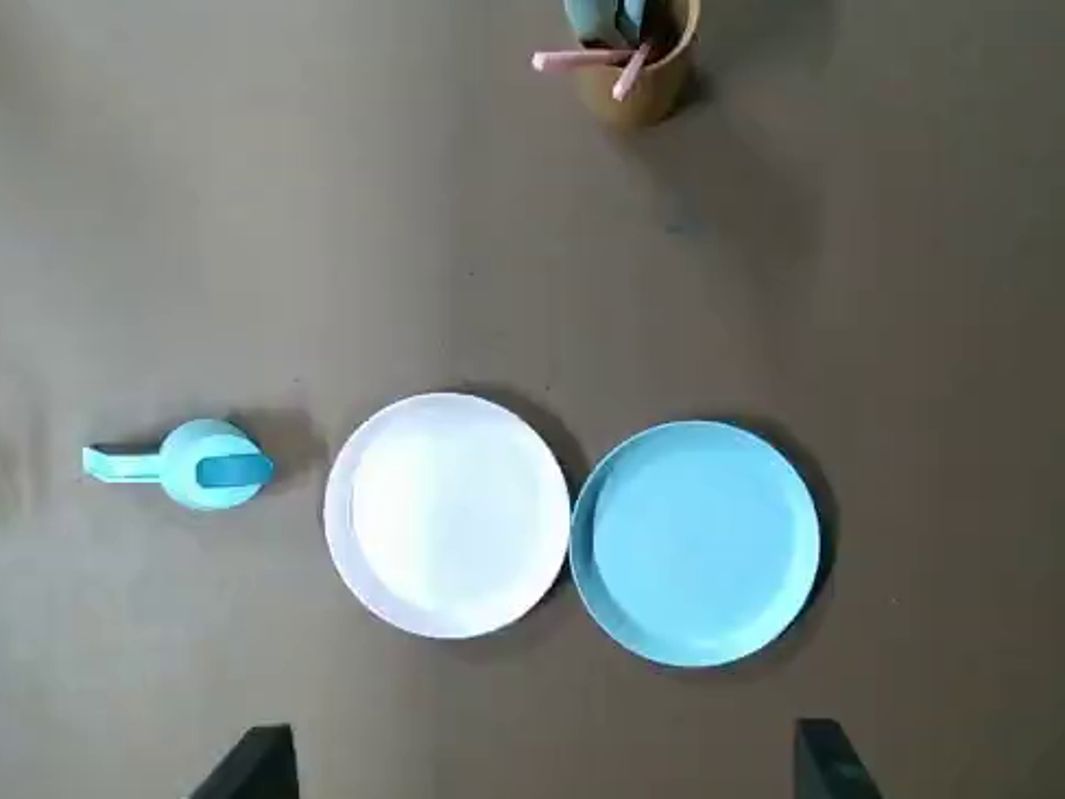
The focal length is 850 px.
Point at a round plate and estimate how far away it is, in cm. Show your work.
Pixel: (448, 505)
Opposite edges: (324, 515), (568, 515)
Apparent size = 568 - 324 = 244 px
Actual size ≈ 18.3 cm
Depth = focal length × actual size / apparent size = 850 × 18.3 / 244 = 63.8 cm
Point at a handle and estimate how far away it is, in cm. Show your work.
Pixel: (219, 472)
Opposite edges: (195, 474), (271, 468)
Apparent size = √((271 - 195)² + (474 - 468)²) = 76 px
Actual size ≈ 5.0 cm
Depth = focal length × actual size / apparent size = 850 × 5.0 / 76 = 55.9 cm
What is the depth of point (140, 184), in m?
0.631
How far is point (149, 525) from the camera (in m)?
0.654
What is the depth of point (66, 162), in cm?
63.2
